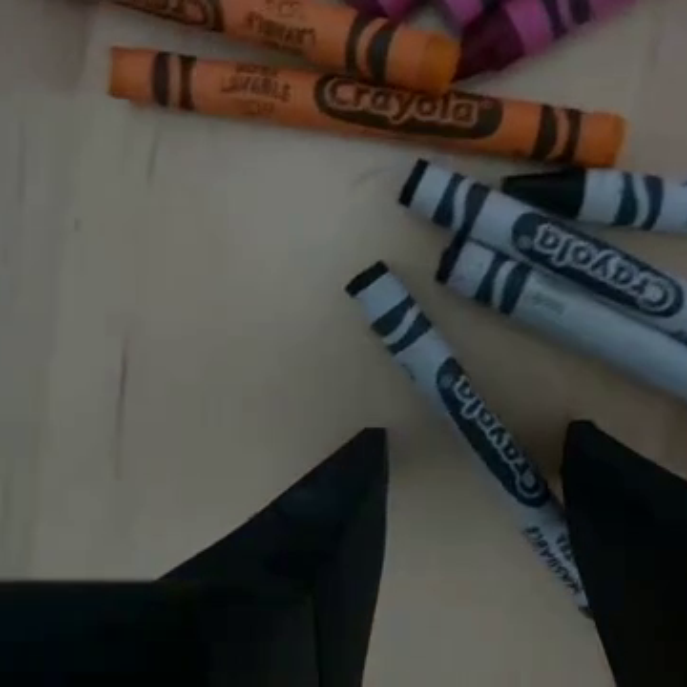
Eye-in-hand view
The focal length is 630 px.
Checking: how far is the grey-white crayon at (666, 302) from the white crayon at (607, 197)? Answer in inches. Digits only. 0.8
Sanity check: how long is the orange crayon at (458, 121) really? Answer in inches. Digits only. 3.2
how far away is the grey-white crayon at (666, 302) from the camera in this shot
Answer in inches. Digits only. 4.0
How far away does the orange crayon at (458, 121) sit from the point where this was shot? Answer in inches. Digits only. 3.8
